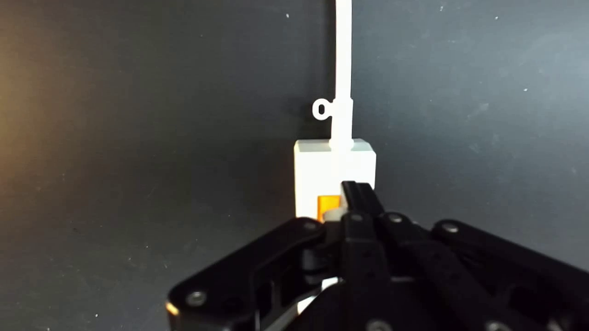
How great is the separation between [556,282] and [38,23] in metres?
0.298

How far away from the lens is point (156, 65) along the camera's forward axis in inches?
8.96

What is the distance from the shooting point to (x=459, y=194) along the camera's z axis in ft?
0.846

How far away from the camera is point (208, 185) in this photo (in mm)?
253

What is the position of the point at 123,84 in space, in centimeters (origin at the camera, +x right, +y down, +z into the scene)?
(-11.9, -5.7, 23.1)

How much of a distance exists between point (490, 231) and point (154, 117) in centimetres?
27.0

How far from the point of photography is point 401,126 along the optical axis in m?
0.242

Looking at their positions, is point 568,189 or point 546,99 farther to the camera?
point 568,189

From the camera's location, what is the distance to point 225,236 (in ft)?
0.873

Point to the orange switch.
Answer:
(327,206)

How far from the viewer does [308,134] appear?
243 millimetres

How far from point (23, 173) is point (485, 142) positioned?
1.114ft

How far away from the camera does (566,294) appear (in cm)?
9.1

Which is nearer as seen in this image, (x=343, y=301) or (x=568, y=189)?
(x=343, y=301)

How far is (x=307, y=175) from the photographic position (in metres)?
0.215

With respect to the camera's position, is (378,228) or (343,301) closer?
(343,301)

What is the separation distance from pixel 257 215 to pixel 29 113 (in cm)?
17.5

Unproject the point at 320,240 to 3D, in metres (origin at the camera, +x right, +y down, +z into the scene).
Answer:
(0.008, 0.026, 0.120)
